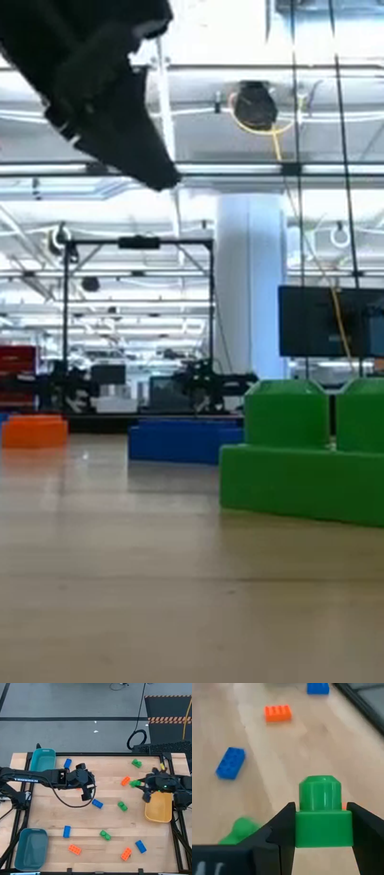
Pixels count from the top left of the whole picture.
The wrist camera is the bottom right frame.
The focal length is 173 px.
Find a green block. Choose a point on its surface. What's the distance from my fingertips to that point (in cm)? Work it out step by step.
Where the fingertips would meet: at (321, 809), depth ≈ 10.9 cm
Green block: at (319, 814), depth ≈ 9.1 cm
Ahead = object depth - fingertip depth = 9.1 - 10.9 = -1.8 cm
Right of the fingertips ≈ -0.2 cm
Down from the fingertips ≈ -0.1 cm
Total distance = sqrt(ahead^2 + right^2 + down^2) = sqrt((-1.8)^2 + (-0.2)^2 + (-0.1)^2) = 1.8 cm
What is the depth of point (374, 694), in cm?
212.7
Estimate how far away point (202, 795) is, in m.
0.291
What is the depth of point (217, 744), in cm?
35.7
